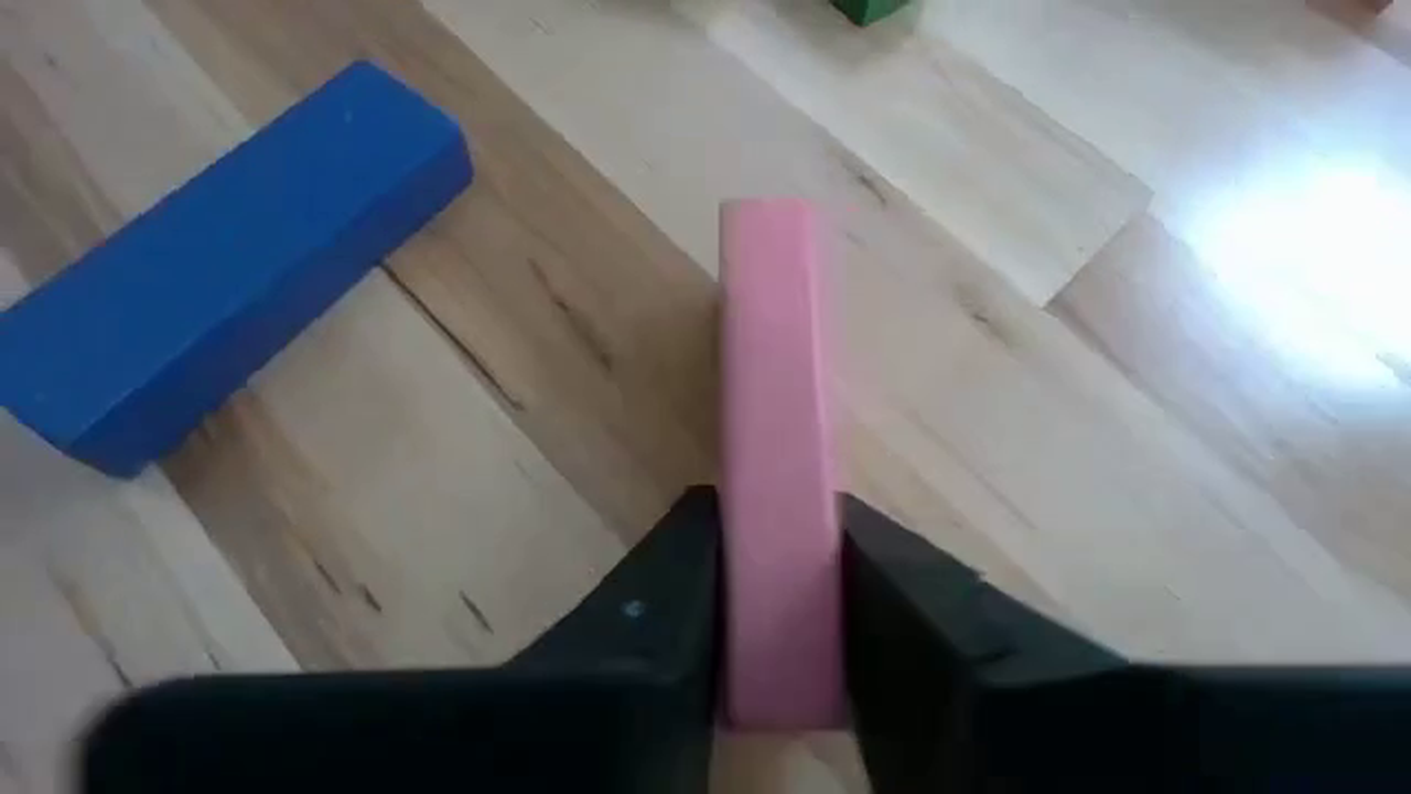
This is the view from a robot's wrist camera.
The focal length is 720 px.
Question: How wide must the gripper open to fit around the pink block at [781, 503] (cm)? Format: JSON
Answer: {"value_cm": 1.4}

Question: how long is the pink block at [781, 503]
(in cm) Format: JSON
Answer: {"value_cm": 7.2}

